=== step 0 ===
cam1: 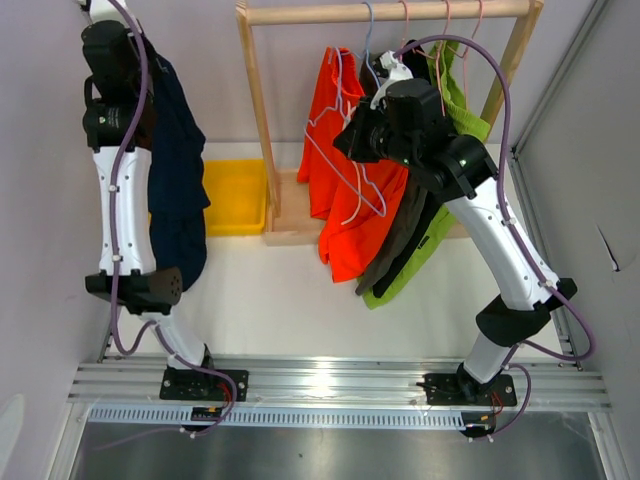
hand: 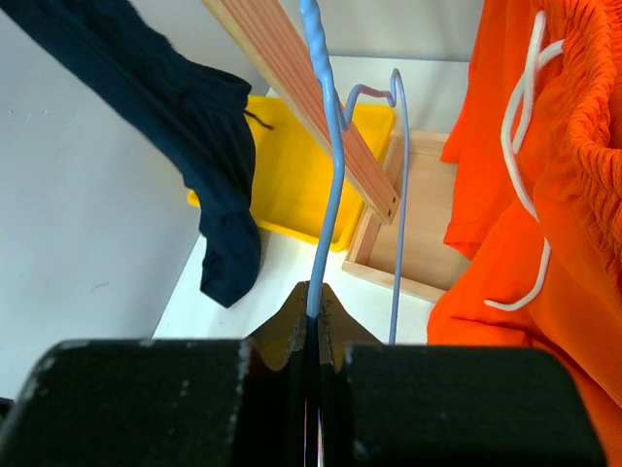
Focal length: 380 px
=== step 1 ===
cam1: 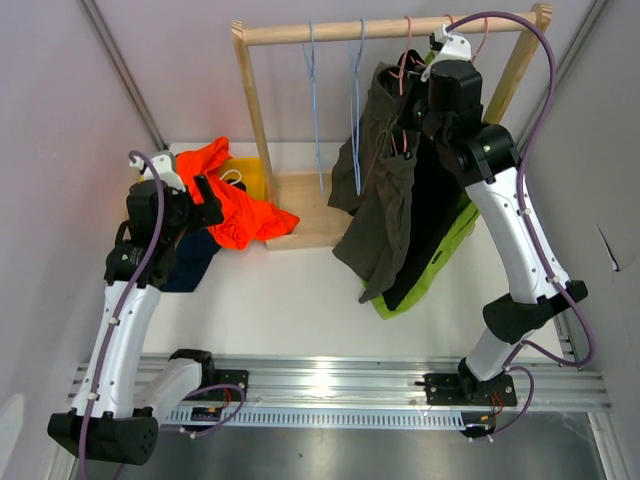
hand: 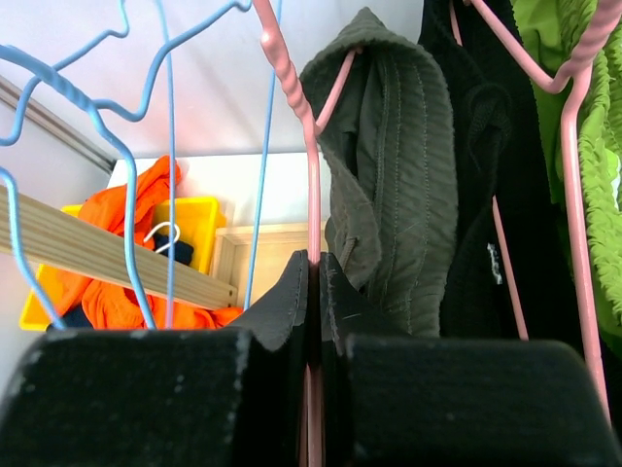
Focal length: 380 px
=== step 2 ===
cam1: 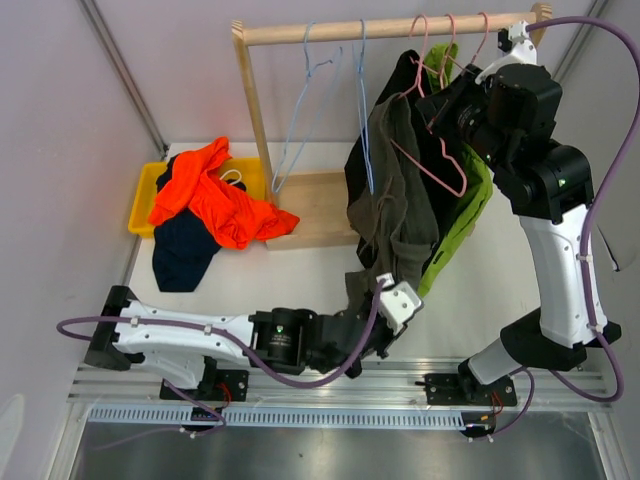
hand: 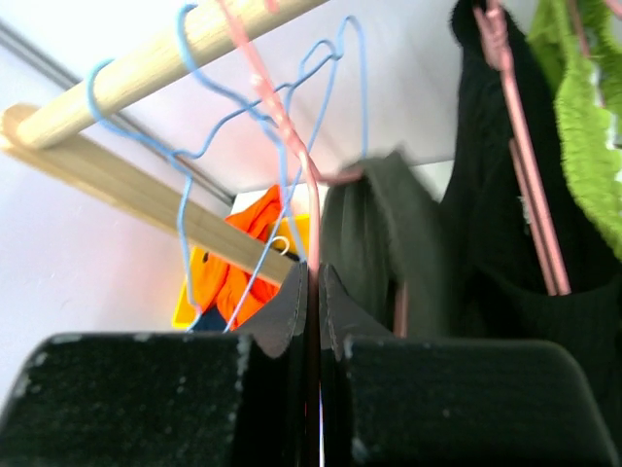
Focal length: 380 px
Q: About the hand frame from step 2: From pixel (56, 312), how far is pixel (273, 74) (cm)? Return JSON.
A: {"value_cm": 60.4}
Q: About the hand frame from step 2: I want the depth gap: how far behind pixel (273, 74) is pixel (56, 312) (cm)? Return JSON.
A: {"value_cm": 10.0}
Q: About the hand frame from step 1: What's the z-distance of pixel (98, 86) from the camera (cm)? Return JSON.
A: {"value_cm": 60.0}
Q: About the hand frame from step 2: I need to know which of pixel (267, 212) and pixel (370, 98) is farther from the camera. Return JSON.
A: {"value": "pixel (267, 212)"}
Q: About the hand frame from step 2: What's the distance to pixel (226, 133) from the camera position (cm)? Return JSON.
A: {"value_cm": 78.9}
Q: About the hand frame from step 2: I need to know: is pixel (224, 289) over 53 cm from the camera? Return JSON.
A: {"value": true}
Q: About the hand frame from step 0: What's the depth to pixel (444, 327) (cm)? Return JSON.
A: {"value_cm": 47.0}
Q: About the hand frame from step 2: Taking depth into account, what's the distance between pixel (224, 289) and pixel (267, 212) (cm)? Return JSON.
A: {"value_cm": 19.7}
